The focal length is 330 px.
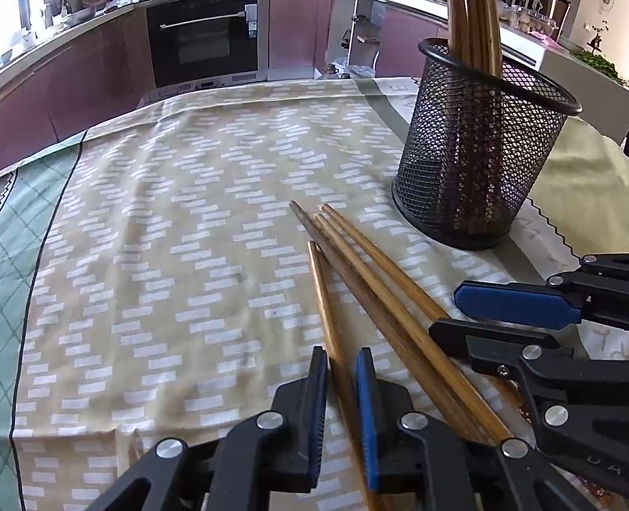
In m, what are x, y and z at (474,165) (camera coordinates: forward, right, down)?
(0.139, 0.075, -0.044)

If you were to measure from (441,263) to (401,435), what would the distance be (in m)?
0.112

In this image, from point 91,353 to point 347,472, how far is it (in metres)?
0.124

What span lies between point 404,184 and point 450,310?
3.10 inches

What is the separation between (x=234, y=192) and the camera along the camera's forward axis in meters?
0.196

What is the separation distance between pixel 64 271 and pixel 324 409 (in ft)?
0.546

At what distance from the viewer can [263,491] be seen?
0.191ft

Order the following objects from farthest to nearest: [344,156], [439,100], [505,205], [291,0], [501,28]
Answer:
[291,0]
[501,28]
[344,156]
[505,205]
[439,100]

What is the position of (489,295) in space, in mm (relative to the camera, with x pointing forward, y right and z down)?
(131, 78, 17)

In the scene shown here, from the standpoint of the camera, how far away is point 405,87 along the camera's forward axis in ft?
1.024

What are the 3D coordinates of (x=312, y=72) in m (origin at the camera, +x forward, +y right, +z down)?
(2.230, -0.035, -1.398)

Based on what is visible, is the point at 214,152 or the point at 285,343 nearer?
the point at 285,343

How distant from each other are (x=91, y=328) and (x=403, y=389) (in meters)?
0.143

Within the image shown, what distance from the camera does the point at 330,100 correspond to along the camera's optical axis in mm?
285

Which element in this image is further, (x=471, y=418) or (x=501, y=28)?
(x=501, y=28)

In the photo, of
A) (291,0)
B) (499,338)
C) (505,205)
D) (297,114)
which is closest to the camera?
(499,338)

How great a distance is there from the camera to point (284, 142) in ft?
0.766

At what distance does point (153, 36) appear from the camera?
5.412ft

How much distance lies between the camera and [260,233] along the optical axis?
6.86 inches

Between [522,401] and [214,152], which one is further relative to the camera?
[214,152]

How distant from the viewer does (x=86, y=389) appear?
0.111 meters

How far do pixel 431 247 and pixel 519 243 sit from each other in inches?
2.60

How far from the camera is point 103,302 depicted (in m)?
0.141
